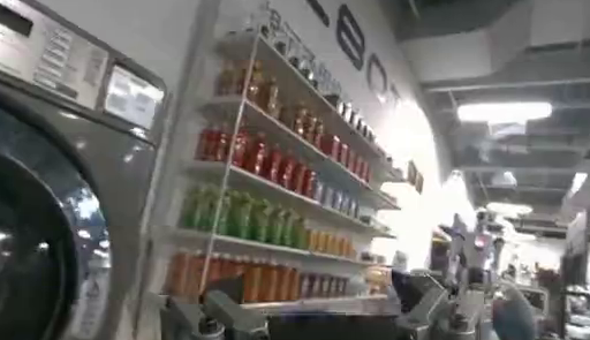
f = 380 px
### Need depth of pixel (x=225, y=60) from the camera. Answer in m. A rough figure will do.
1.7

### Give me the range from the camera to pixel (x=536, y=62). Answer in m. A rough figure will do.
3.5

### Which sits closer to the camera, pixel (x=396, y=31) or pixel (x=341, y=143), in this frame?
pixel (x=341, y=143)

### I want to know how far pixel (x=341, y=143) is from pixel (x=297, y=0). Answer in m. A rough figure will do.
0.9

### What is the depth value of pixel (x=299, y=183) (m)? A rough figure will do.
2.2

### I'm trying to figure out if pixel (x=159, y=232) or pixel (x=297, y=0) is closer to the camera. Which?
pixel (x=159, y=232)

